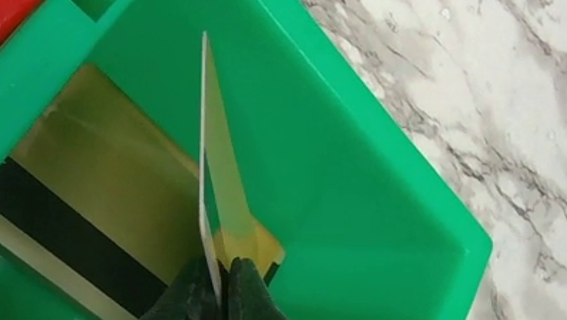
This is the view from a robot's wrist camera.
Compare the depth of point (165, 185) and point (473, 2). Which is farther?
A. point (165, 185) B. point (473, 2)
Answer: B.
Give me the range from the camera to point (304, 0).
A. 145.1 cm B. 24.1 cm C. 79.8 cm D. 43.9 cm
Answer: B.
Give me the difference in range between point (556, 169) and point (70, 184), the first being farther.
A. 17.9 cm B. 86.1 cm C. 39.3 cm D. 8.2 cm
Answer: A.
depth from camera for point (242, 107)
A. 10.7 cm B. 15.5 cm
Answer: B.
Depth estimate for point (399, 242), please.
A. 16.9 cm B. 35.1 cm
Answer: A.
